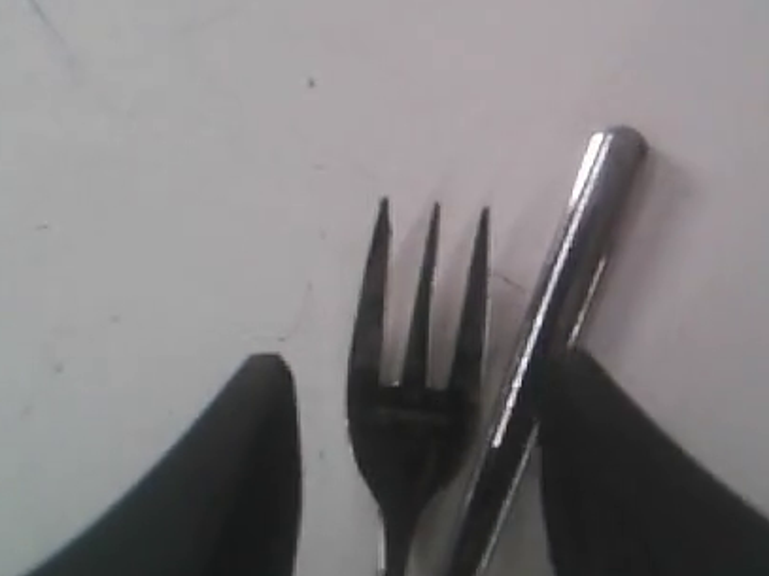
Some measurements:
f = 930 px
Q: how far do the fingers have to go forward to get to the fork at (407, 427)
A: 2.7 cm
